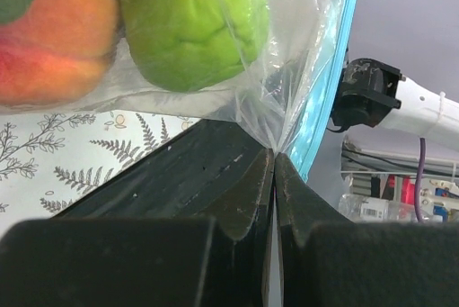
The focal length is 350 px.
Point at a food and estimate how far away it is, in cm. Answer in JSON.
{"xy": [197, 20], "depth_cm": 13.4}
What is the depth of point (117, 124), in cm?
25.8
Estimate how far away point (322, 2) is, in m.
0.159
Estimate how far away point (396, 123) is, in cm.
47.1
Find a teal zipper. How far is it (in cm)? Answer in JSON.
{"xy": [304, 163], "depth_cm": 15.4}
